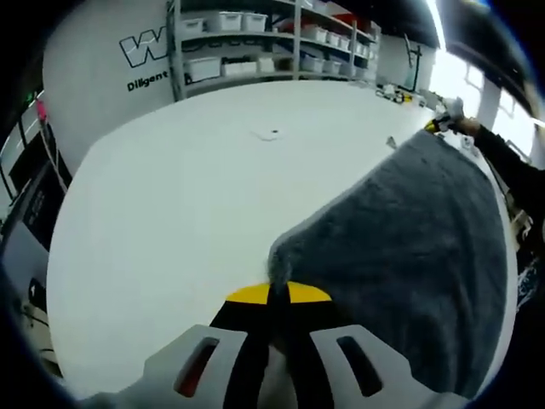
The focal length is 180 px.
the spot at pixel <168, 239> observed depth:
15cm
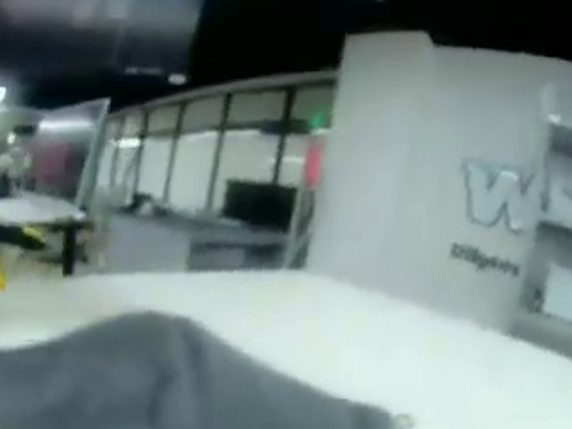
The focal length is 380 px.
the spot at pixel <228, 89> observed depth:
477cm
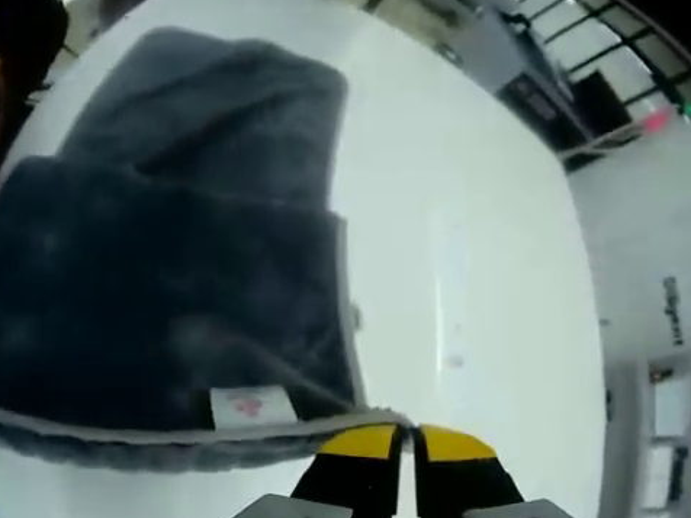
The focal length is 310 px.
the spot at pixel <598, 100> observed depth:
222cm
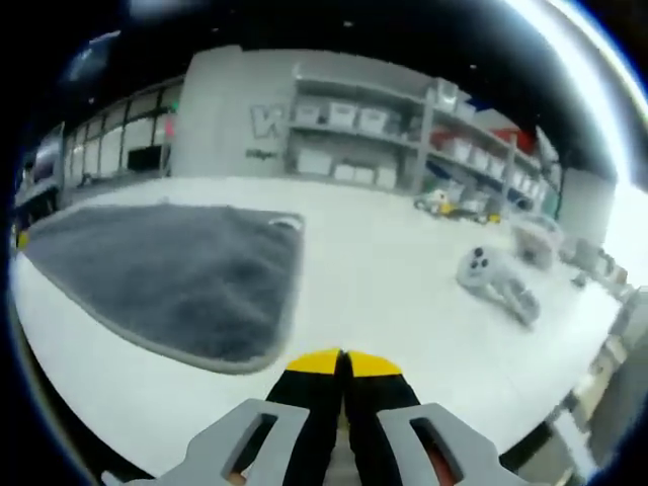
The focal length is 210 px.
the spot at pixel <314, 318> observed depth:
20cm
